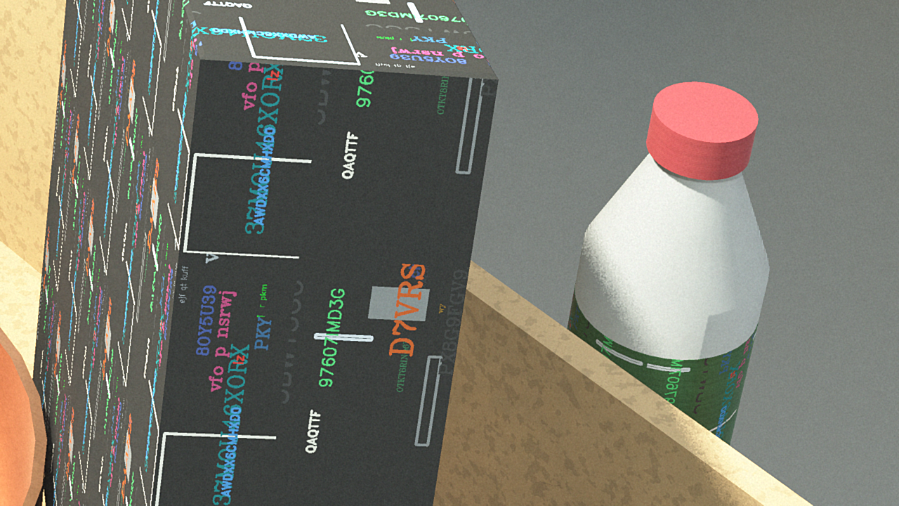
depth at the point at (539, 242): 2.53 m
the bottle at (680, 259) depth estimate: 0.79 m
estimated depth of the point at (481, 22): 2.81 m
